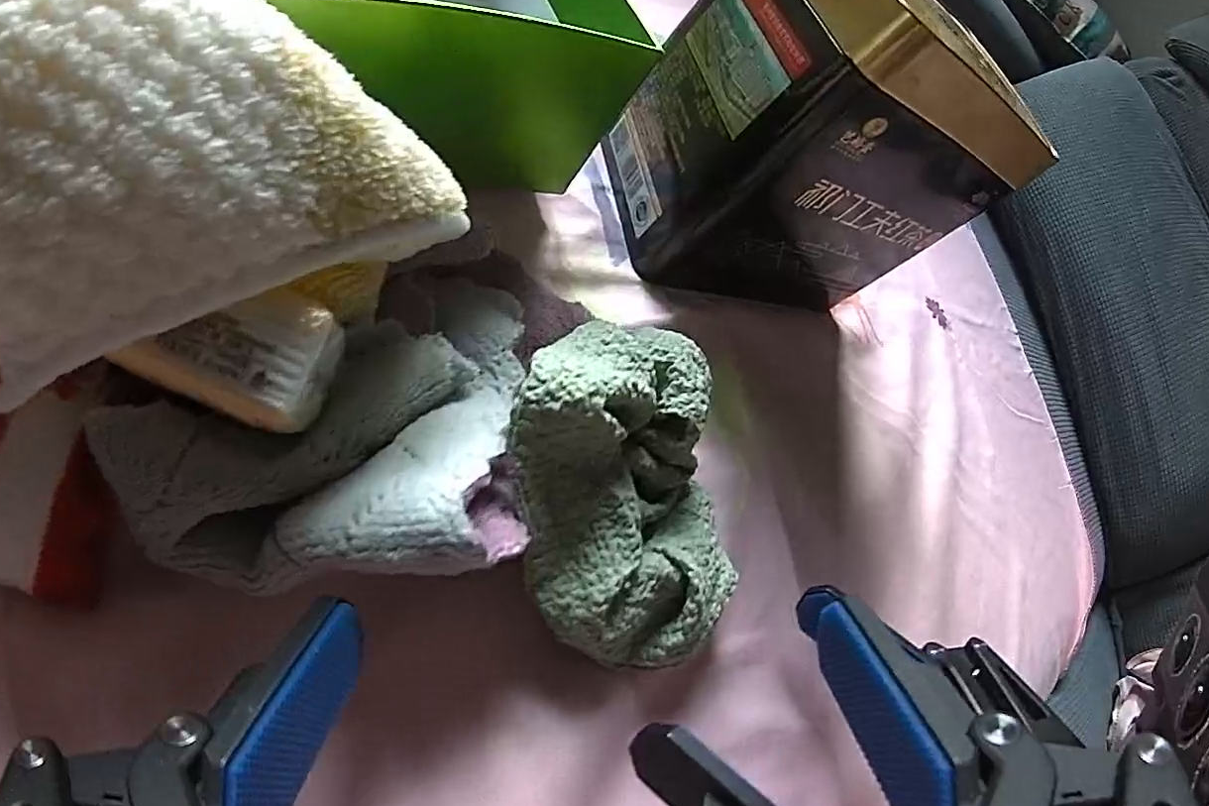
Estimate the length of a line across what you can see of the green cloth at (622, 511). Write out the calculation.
Physical size ~ 9.3 cm
Opposite edges: (598, 321), (642, 666)
Apparent size = sqrt((642 - 598)**2 + (666 - 321)**2) = 348 px
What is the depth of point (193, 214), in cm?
6.7
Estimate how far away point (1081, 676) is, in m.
0.432
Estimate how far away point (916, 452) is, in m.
0.285
